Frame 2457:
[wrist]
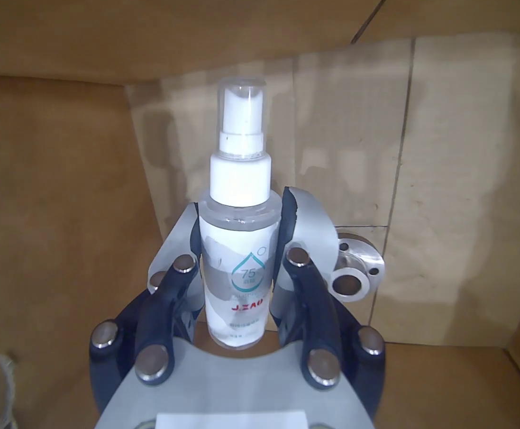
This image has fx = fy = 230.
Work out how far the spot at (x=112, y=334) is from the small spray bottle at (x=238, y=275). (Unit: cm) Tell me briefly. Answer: I'd say 5.7 centimeters.
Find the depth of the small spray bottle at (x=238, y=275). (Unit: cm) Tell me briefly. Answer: Roughly 11.0 centimeters from the viewpoint.
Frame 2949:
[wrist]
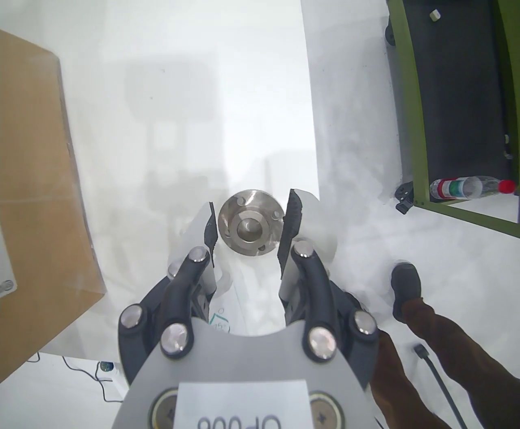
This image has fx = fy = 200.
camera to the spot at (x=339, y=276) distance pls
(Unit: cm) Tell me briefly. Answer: That's 82.6 centimeters.
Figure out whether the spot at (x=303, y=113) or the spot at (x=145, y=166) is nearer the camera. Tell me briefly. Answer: Closer: the spot at (x=303, y=113)
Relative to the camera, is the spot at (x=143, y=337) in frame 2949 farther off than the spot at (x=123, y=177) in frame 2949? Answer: No
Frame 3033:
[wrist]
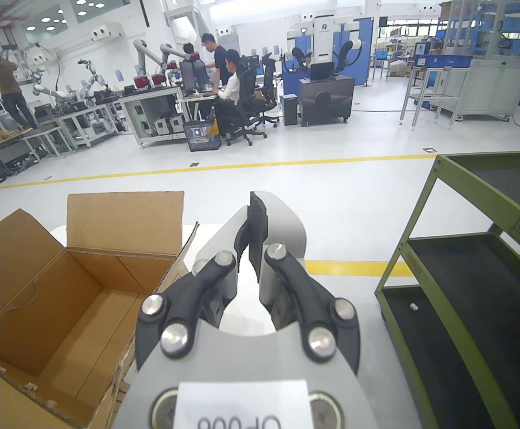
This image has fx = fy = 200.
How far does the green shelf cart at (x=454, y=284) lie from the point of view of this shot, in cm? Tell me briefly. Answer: Looks like 54.3 centimeters.
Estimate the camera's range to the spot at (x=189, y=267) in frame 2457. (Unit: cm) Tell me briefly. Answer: Around 8.5 centimeters.
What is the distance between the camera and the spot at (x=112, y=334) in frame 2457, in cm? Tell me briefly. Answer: Somewhere near 6.4 centimeters.
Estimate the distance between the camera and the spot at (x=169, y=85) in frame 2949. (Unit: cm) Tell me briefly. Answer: That's 15.3 centimeters.
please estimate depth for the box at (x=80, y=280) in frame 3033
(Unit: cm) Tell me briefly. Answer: Roughly 45.9 centimeters from the viewpoint.
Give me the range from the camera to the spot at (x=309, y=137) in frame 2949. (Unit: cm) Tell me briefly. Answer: Looks like 14.7 centimeters.
